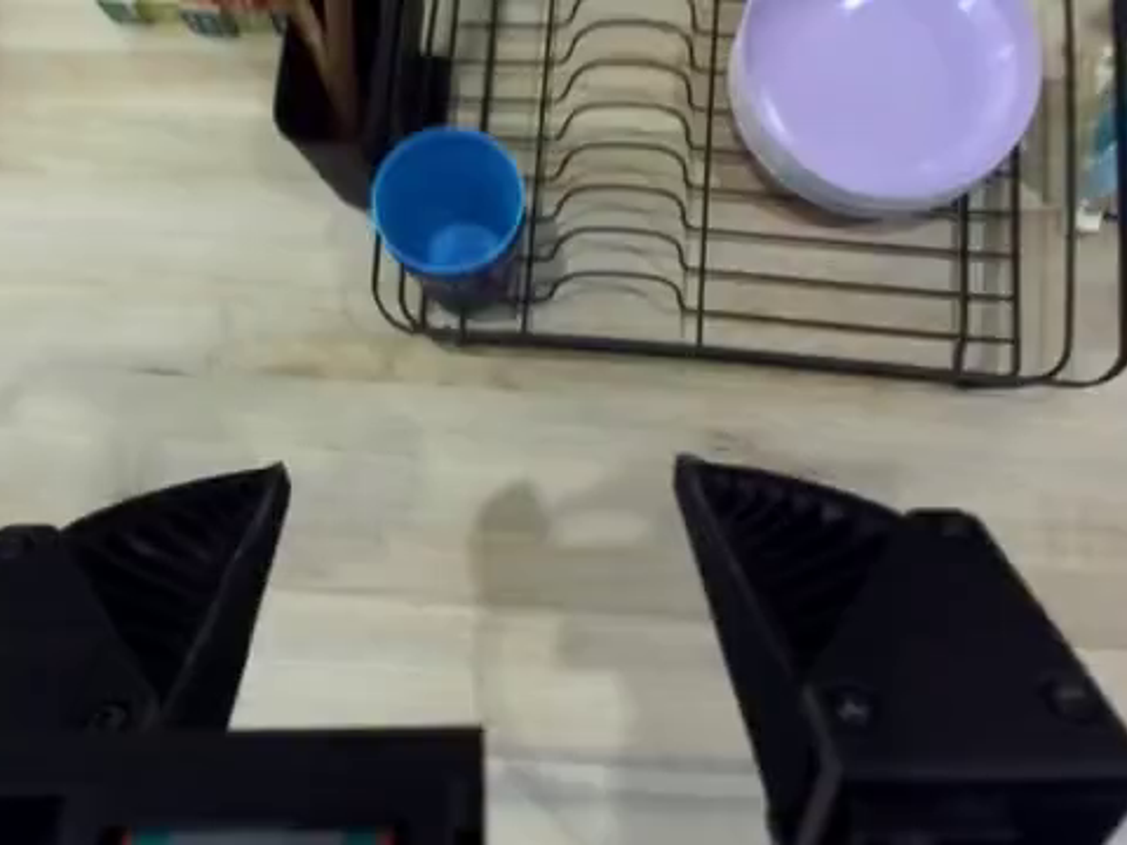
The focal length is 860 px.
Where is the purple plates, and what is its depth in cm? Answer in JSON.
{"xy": [883, 95], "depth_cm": 52.9}
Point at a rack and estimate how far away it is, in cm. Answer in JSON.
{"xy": [768, 224], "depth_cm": 56.0}
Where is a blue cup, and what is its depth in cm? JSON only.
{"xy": [451, 212], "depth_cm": 50.9}
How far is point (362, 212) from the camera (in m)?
0.578
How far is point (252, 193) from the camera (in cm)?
58.5
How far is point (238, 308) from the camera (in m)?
0.571
